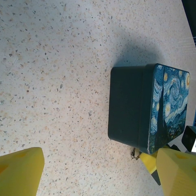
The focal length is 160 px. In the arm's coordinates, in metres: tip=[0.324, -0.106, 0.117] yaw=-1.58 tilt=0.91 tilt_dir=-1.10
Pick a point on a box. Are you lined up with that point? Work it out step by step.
Box: pixel (130, 107)
Spot straight below the gripper: (22, 123)
Offset right in the picture ≈ 0.140 m
Offset up in the picture ≈ 0.004 m
Picture right, in the arm's axes = (cos(yaw), sin(yaw)) = (cos(-1.58), sin(-1.58)) = (-0.009, -1.000)
Picture up, in the arm's axes = (-sin(yaw), cos(yaw)) = (1.000, -0.009)
Move = offset right * picture right + offset up * picture up = 0.140 * (-0.009, -1.000) + 0.004 * (1.000, -0.009) = (0.003, -0.140) m
New position = tip + move = (0.324, -0.106) + (0.003, -0.140) = (0.327, -0.246) m
Length of the move = sqrt(0.003^2 + (-0.140)^2) = 0.140 m
Lined up (within 0.02 m)? 0.140 >= 0.02, so no
